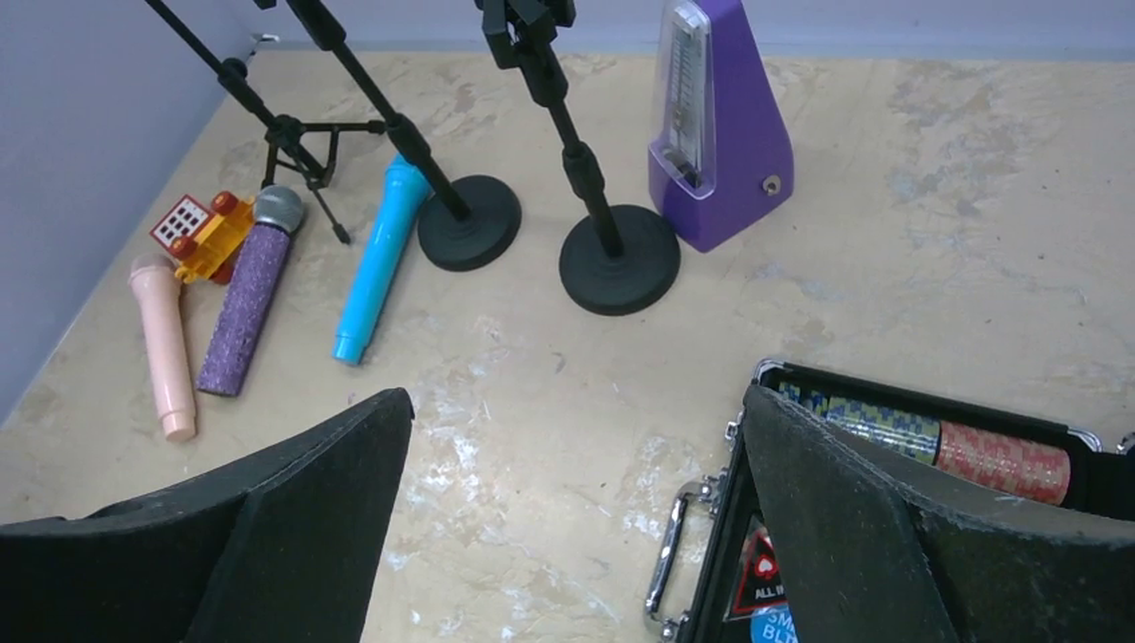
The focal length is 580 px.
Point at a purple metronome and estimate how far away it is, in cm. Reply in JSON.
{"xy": [719, 154], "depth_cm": 43.5}
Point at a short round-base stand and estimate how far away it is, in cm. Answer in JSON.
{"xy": [612, 284], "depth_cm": 50.6}
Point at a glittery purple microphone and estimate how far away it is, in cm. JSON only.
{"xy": [277, 210], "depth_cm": 62.7}
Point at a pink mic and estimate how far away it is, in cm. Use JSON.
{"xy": [155, 287], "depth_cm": 62.9}
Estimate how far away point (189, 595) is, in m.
0.067
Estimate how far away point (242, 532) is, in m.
0.076
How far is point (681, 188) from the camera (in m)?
0.471
